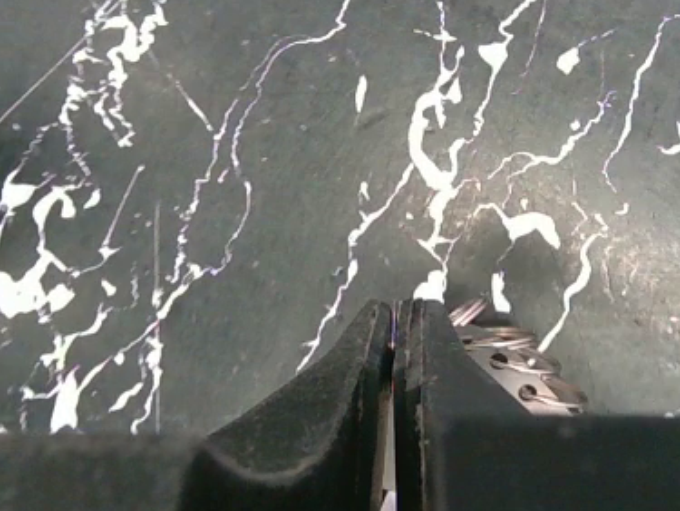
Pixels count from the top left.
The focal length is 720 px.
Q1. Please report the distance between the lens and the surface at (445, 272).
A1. It's about 19.8 centimetres away.

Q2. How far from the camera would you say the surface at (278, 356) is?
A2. It's about 20.8 centimetres away.

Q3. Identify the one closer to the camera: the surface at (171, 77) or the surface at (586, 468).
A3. The surface at (586, 468) is closer to the camera.

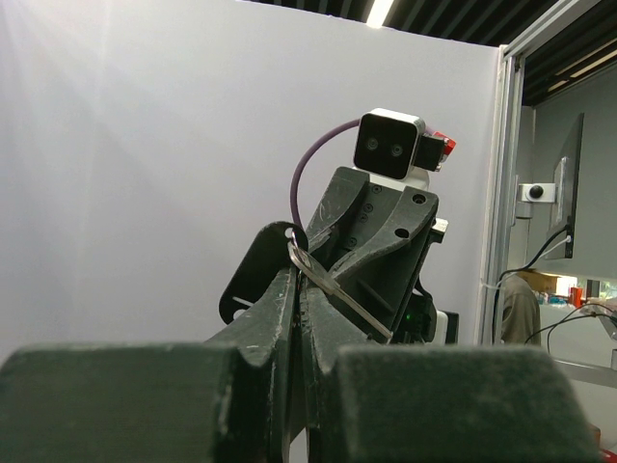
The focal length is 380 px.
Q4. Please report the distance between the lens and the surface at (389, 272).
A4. It's about 21.8 centimetres away.

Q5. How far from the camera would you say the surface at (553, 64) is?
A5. It's about 356.1 centimetres away.

